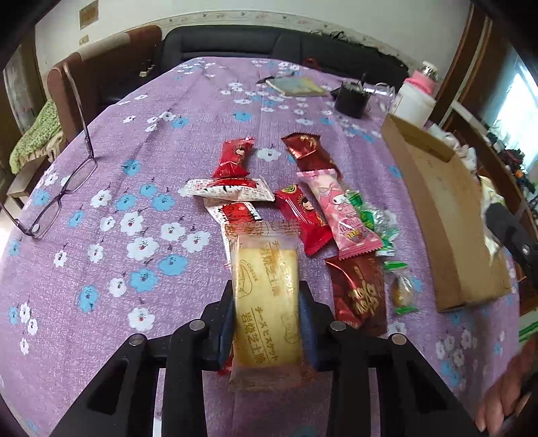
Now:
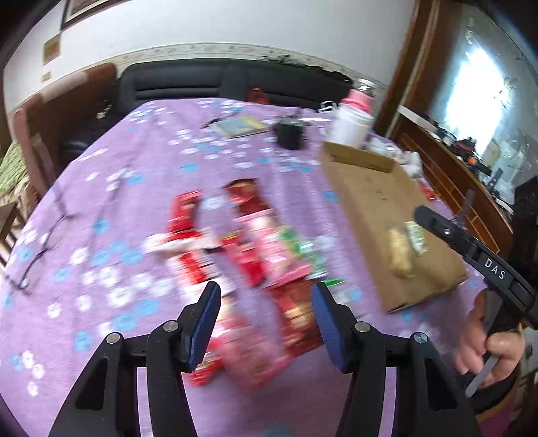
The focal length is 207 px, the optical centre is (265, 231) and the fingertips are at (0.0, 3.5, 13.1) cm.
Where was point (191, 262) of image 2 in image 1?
[237, 214]
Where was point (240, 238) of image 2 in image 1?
[300, 194]
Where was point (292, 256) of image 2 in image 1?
[361, 225]
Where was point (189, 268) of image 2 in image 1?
[234, 220]
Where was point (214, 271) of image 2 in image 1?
[264, 228]
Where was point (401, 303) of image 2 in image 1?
[461, 302]
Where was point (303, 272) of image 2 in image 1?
[373, 245]
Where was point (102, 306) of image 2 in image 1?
[118, 258]
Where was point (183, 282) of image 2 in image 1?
[223, 237]
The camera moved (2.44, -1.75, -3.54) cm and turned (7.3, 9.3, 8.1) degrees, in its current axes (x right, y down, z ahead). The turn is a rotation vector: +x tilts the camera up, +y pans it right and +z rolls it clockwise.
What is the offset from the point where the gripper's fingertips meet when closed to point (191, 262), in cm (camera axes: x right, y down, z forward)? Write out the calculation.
Match in image 1: (237, 214)
Lens distortion: too large to triangulate
Depth: about 18.4 cm
Right of the camera: about -6.9 cm
Down from the camera: about 2.8 cm
From the fingertips = (right, down, depth) - fingertips = (-6.9, 2.8, 18.4) - (0.0, 3.5, 13.1) = (-6.9, -0.7, 5.3) cm
Between the fingers? no
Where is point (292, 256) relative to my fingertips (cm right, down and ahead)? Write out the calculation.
Match in image 1: (361, 225)
Lens distortion: too large to triangulate
Depth: about 19.2 cm
Right of the camera = (x - centre x) * depth / focal length = (292 - 265) * 19.2 / 207 = 2.5 cm
Down from the camera = (y - centre y) * depth / focal length = (256 - 231) * 19.2 / 207 = 2.3 cm
From the fingertips = (right, down, depth) - fingertips = (2.5, 2.3, 19.2) - (0.0, 3.5, 13.1) = (2.5, -1.2, 6.1) cm
Between the fingers? no
